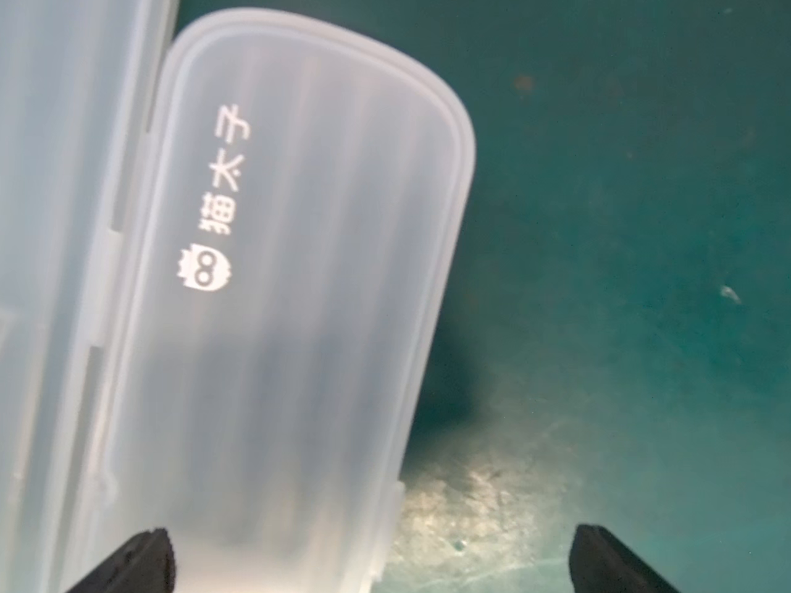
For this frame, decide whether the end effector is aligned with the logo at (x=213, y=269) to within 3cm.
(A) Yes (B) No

(B)

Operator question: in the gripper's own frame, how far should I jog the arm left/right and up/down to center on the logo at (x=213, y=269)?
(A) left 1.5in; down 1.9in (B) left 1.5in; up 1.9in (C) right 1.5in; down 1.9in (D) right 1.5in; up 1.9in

(B)

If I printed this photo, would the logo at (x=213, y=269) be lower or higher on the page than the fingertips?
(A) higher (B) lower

(A)

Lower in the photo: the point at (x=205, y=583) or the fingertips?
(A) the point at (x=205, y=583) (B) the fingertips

(A)

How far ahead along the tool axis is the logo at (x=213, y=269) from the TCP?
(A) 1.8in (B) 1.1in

(B)

